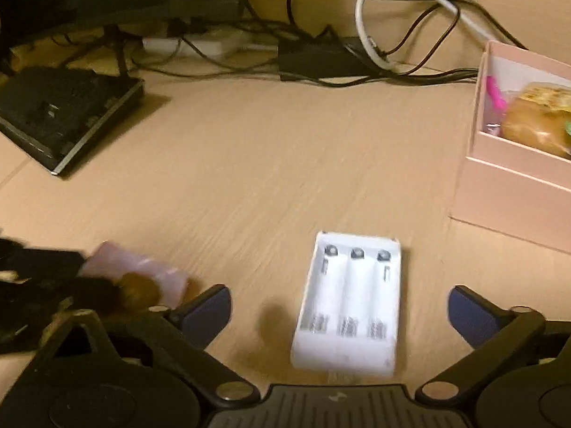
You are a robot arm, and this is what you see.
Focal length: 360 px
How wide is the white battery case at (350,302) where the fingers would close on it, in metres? 0.048 m, roughly.
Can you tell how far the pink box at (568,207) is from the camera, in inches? Estimated at 7.2 in.
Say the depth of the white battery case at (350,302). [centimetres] Close to 17.4 cm.
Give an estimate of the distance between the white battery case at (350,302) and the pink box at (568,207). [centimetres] Roughly 14.3 cm.
